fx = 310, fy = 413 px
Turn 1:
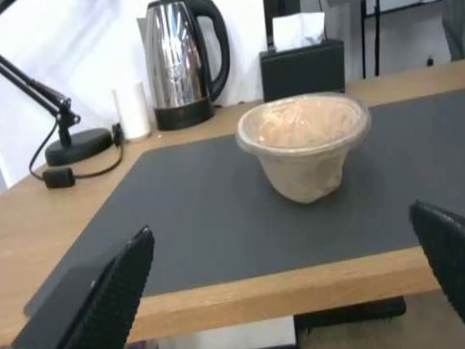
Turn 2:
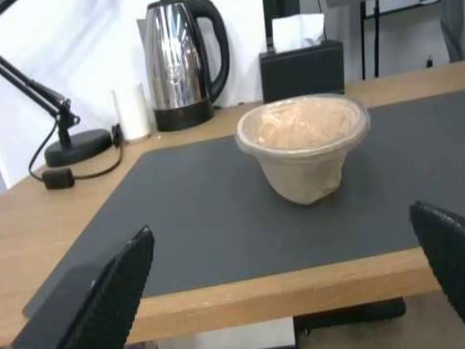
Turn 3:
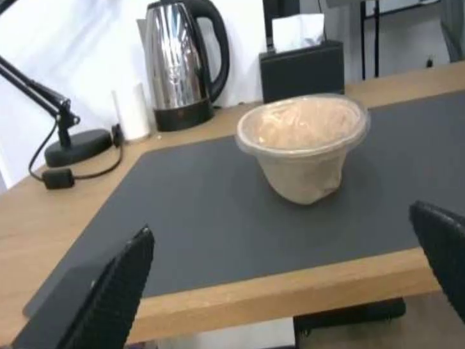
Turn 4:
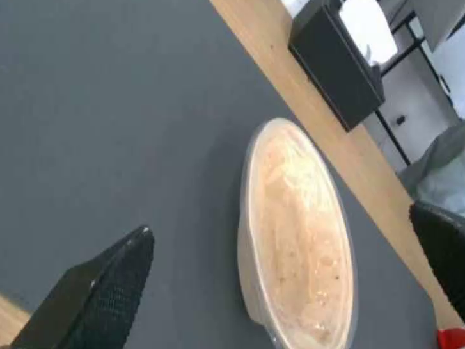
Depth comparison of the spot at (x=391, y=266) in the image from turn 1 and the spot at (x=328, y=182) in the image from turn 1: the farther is the spot at (x=328, y=182) in the image from turn 1.
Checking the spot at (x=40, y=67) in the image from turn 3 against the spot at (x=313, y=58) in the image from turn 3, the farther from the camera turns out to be the spot at (x=40, y=67) in the image from turn 3.
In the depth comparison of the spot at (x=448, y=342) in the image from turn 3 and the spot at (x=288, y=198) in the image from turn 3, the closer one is the spot at (x=288, y=198) in the image from turn 3.
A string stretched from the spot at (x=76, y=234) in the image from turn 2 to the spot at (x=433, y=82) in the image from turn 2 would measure 74 centimetres.
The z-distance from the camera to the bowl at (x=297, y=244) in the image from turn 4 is 34 centimetres.
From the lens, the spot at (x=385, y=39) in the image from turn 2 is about 258 centimetres away.
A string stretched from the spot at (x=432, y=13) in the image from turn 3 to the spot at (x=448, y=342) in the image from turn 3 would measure 214 centimetres.
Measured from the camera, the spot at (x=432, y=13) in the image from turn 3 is 241 centimetres away.
